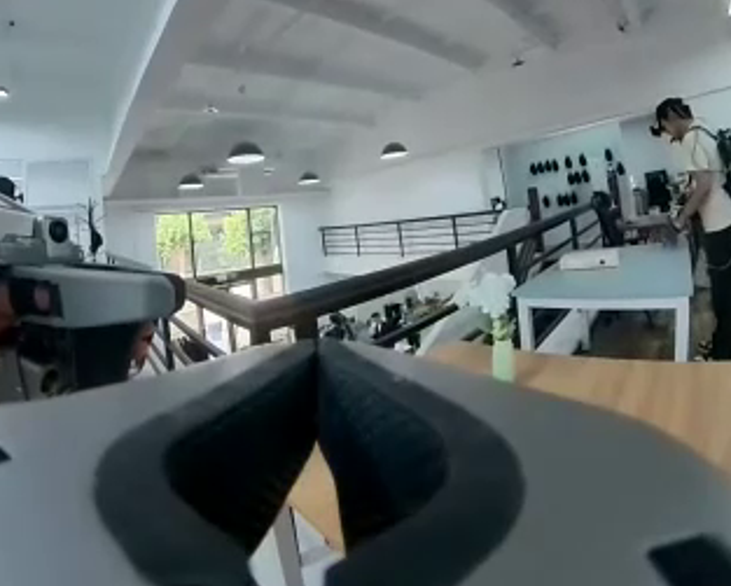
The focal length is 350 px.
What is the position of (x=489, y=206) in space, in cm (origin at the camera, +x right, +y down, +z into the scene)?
(239.0, -153.6, 651.7)

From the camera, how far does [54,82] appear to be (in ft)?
10.050

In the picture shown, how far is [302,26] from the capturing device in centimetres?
346.8

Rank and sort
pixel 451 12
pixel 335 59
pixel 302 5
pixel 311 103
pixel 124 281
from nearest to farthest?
1. pixel 124 281
2. pixel 302 5
3. pixel 451 12
4. pixel 335 59
5. pixel 311 103

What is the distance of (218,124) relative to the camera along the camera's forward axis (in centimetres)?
574.1

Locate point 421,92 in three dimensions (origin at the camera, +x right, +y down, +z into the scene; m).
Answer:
(1.228, -3.886, 6.216)

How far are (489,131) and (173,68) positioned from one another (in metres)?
5.850

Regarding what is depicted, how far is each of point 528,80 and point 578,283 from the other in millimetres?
5339

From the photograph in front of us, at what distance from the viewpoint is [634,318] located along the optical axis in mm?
2885

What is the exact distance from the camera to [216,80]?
4.274 meters

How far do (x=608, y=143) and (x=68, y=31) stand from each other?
28.178 ft

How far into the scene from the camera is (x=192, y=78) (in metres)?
4.017

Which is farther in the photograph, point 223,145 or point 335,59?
point 223,145

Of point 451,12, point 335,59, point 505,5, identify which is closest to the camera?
point 505,5

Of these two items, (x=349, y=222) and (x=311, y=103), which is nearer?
(x=311, y=103)

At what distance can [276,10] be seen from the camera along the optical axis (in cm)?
301.0

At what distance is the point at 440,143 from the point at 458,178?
780 millimetres

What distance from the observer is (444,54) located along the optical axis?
4.701m

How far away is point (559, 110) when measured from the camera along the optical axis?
16.846ft

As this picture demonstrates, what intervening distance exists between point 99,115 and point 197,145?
1936mm

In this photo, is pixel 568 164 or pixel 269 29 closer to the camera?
pixel 269 29

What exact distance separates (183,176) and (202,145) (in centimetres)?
68.7

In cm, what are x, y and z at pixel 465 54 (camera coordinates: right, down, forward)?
(186.6, -389.9, 501.8)
